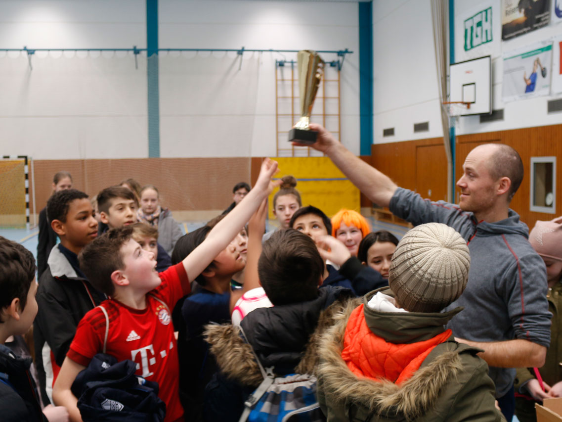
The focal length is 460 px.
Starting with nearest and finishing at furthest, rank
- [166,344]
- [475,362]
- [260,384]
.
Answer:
[475,362]
[260,384]
[166,344]

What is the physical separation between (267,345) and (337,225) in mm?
1798

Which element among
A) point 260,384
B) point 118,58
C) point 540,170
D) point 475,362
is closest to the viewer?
point 475,362

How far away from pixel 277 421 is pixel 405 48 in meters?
12.5

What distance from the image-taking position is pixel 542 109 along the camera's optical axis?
7677mm

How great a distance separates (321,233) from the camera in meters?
2.91

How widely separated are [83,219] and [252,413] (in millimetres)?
1700

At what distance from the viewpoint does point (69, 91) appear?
362 inches

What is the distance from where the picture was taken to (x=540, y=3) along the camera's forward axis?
7.43 metres

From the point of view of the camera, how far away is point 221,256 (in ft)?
7.34

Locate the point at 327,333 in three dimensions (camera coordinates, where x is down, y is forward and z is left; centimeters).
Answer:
(35, 133, -13)

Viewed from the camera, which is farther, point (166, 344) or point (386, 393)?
point (166, 344)

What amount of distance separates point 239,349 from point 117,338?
0.55 metres

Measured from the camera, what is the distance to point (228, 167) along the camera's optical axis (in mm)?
9405

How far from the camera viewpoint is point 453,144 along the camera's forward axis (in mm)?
10388

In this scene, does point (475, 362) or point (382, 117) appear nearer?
point (475, 362)

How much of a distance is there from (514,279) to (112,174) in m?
8.36

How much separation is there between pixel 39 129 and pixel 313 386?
950 cm

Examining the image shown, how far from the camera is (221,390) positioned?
5.30ft

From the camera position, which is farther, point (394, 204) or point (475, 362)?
point (394, 204)

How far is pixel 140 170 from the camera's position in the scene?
911cm

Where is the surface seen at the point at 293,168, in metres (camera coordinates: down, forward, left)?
(-1.27, 13.87, -0.39)

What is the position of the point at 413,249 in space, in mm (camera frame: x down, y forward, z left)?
(95, 1135, -326)
